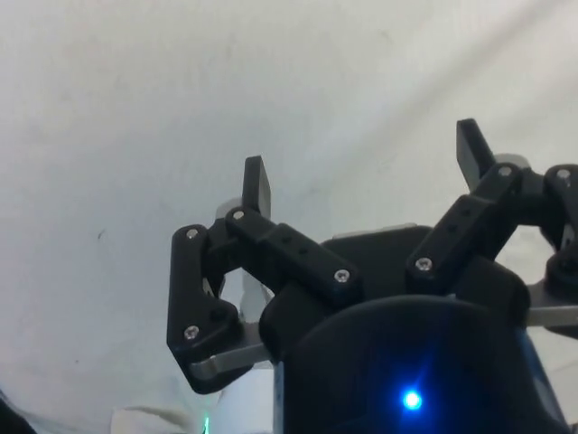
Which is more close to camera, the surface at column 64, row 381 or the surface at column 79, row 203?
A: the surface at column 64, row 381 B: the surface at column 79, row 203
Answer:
B
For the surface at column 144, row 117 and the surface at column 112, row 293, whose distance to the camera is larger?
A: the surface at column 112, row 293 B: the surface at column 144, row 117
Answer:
A
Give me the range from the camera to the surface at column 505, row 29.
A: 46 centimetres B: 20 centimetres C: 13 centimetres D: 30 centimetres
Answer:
A
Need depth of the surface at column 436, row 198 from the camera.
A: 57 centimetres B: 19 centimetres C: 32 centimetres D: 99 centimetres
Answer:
A
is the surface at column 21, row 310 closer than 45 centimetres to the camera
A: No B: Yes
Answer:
A
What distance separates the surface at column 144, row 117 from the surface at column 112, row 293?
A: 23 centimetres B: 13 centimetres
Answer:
A
